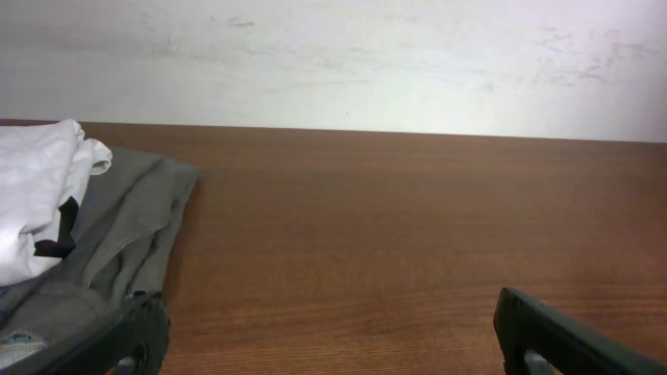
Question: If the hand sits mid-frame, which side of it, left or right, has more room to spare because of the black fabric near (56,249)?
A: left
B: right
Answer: B

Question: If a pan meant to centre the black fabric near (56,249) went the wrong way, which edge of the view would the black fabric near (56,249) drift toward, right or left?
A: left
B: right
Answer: A

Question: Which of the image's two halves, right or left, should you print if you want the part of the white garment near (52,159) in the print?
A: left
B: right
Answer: A

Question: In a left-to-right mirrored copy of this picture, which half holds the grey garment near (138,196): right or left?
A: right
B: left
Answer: A

